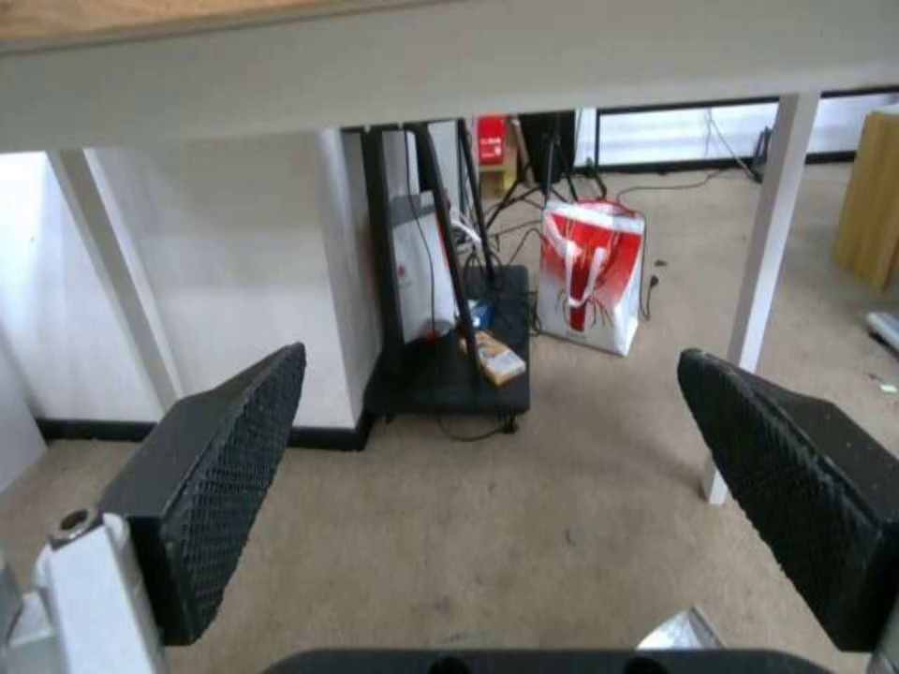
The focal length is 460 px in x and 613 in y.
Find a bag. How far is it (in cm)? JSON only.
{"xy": [591, 251], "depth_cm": 125.7}
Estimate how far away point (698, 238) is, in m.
1.928
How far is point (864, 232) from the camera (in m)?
1.540
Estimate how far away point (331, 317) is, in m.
0.991
